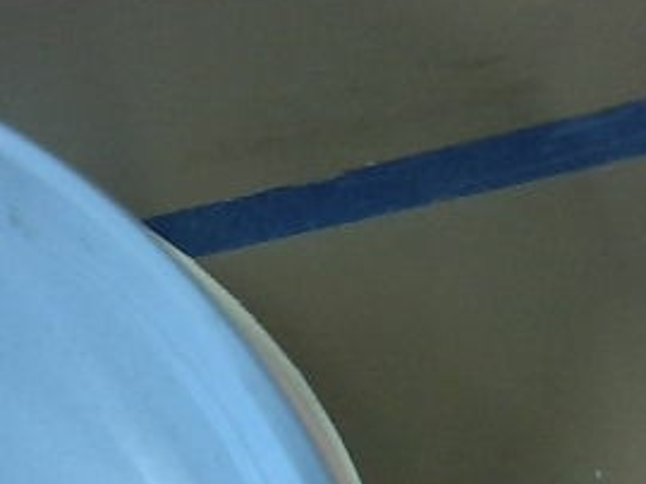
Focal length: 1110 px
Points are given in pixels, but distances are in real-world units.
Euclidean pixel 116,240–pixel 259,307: 51 mm
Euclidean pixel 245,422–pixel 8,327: 44 mm
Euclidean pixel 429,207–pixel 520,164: 19 mm
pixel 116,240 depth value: 180 mm
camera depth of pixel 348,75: 217 mm
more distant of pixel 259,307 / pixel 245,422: Pixel 259,307
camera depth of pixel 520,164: 214 mm
